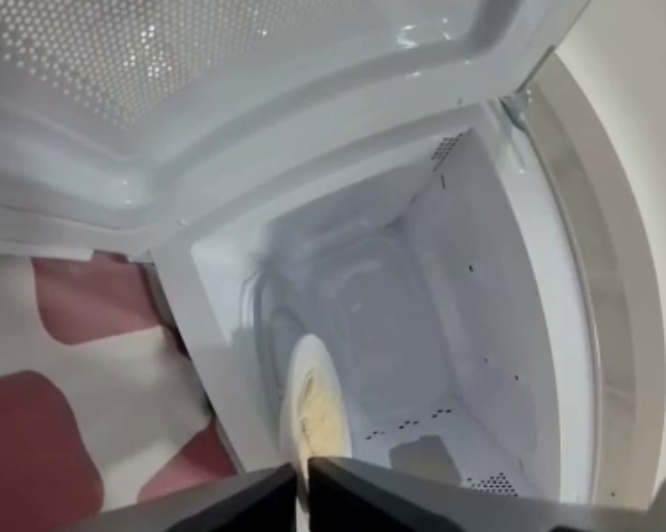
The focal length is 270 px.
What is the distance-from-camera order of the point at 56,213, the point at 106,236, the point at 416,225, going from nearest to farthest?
the point at 56,213, the point at 106,236, the point at 416,225

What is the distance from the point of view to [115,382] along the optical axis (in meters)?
0.098

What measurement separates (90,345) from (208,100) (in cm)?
12.0

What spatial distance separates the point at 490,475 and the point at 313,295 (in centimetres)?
30.6

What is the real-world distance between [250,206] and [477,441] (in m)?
0.335

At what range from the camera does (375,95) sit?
0.108 meters

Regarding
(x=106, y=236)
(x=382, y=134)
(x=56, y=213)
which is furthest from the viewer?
(x=382, y=134)

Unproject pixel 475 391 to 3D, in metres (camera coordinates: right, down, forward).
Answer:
(0.189, 0.151, 0.306)

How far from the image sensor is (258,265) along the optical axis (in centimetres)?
24.2

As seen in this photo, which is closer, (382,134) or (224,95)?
(224,95)

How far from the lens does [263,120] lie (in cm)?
9.9

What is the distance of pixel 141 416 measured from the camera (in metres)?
0.102

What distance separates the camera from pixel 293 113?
3.94 inches

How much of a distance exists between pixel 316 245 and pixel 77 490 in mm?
345

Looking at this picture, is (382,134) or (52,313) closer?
(52,313)

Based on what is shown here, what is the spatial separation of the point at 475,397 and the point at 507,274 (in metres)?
0.217

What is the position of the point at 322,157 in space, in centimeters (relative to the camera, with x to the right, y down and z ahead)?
(-0.5, -5.5, 13.8)

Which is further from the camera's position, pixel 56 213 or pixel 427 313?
pixel 427 313

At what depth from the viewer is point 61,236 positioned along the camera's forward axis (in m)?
0.083

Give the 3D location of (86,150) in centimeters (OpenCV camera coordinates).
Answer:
(-8.3, -4.6, 7.2)

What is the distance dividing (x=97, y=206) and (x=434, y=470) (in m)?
0.355

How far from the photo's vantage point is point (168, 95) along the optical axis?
76 millimetres

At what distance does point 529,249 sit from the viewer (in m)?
0.143
